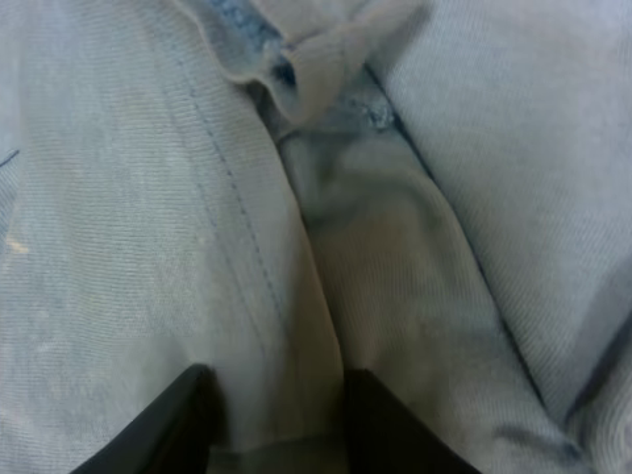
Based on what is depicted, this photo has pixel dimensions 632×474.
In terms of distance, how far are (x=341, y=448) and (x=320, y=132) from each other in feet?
0.21

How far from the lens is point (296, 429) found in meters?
0.08

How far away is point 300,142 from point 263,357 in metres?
0.04

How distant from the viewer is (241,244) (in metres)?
0.08

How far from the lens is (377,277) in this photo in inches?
3.42

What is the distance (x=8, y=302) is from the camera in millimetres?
86

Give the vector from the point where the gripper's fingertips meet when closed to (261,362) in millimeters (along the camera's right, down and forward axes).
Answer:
(-1, -11, -14)

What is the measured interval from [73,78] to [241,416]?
0.07m

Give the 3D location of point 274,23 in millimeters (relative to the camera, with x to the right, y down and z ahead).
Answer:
(-7, -36, 70)

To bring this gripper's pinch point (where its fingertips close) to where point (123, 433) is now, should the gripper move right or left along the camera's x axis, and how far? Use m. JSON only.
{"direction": "left", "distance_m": 0.020}

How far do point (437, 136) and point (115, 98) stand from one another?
6.2 centimetres

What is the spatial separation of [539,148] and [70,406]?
0.355 feet

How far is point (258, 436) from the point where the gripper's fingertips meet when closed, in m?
0.01

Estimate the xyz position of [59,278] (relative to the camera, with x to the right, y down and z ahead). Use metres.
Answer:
(-0.053, 0.009, 0.084)

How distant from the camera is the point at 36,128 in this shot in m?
0.08

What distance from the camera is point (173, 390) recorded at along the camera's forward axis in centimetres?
7.7

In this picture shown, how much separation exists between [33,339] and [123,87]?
0.06 m

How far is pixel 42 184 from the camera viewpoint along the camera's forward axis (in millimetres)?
82

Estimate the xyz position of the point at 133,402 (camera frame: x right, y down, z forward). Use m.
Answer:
(-0.037, 0.034, 0.084)

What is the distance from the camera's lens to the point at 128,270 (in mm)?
82

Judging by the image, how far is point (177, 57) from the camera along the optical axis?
0.07 meters
